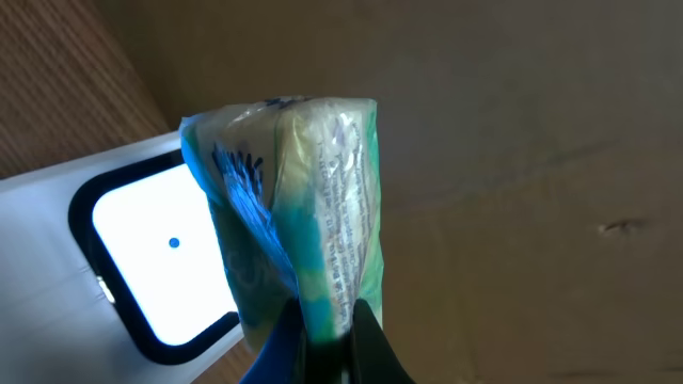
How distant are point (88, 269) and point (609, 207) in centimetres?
22.1

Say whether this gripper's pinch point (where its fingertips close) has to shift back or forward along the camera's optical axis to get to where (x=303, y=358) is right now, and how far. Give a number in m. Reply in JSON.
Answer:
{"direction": "back", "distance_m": 0.024}

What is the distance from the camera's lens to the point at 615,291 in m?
0.18

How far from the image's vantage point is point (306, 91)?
20.0 centimetres

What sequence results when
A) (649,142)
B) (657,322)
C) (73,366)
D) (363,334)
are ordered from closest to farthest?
(363,334) → (73,366) → (649,142) → (657,322)

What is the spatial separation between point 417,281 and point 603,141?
126mm

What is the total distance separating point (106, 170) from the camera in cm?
11.6

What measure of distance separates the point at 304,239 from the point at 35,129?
0.17 metres

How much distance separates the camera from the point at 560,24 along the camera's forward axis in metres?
0.15

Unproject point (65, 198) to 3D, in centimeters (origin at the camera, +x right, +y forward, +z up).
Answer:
(-8.5, 10.7, -0.3)

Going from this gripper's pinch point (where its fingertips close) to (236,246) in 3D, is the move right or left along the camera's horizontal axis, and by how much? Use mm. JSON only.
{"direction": "left", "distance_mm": 27}

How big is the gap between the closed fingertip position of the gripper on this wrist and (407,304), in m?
0.15

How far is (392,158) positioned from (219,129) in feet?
0.44

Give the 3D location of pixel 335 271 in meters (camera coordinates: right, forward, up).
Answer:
(-0.001, 0.074, -0.017)

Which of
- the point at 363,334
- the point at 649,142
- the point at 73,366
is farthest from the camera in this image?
the point at 649,142

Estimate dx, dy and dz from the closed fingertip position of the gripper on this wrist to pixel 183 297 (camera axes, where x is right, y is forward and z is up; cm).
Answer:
(-5.6, 3.1, -0.4)

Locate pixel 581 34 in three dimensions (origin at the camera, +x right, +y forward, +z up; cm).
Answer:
(10.4, 14.7, 6.7)

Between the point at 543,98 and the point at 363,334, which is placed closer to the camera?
the point at 363,334

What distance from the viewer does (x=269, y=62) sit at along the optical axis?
0.20 meters

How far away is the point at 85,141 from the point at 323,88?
0.427ft

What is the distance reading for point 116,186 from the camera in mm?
117

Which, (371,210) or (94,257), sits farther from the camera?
(94,257)

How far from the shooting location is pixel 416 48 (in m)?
0.17

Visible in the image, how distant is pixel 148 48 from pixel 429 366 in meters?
0.29

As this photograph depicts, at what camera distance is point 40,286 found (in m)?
0.10

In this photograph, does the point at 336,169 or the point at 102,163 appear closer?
the point at 336,169

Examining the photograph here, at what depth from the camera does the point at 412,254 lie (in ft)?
0.71
